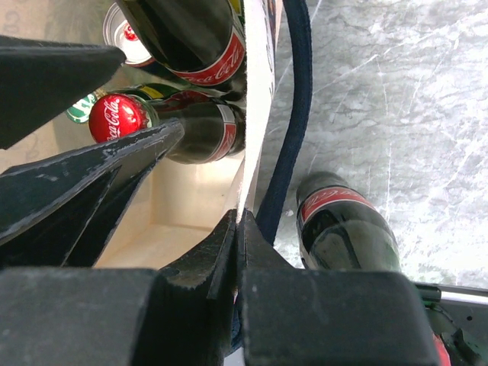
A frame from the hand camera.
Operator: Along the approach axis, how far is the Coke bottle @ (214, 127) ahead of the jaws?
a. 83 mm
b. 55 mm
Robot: a.
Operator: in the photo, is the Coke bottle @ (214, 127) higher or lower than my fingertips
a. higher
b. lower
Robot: a.
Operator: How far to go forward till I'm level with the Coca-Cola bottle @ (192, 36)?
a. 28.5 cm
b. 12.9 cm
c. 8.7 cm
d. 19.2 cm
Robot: c.
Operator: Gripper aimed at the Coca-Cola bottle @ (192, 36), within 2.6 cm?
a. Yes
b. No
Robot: b.
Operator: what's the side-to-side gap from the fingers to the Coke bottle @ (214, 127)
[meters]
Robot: left 0.020 m
